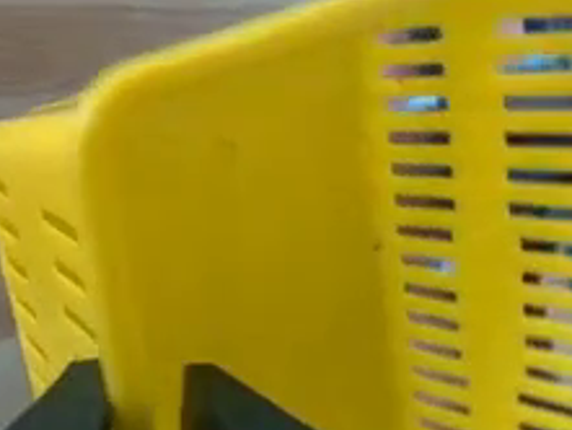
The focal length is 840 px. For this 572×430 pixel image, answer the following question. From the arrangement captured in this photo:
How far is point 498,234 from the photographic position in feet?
0.65

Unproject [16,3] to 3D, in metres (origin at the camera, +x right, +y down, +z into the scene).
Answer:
(-0.105, -0.083, 0.319)

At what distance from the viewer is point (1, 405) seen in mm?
288

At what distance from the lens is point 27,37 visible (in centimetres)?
32.1

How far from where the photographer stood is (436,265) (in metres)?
0.20

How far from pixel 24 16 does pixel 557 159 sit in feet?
0.71

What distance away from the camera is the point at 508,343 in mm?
204

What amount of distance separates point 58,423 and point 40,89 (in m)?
0.26

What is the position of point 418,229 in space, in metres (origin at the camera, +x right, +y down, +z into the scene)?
(0.029, 0.003, 0.203)

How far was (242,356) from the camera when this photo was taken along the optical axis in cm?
17.9

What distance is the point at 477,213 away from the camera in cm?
19.9

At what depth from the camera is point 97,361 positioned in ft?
0.33

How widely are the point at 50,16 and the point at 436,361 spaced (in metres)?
0.21

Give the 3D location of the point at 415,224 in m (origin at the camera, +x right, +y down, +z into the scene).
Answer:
(0.028, 0.002, 0.203)

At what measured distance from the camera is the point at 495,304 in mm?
203
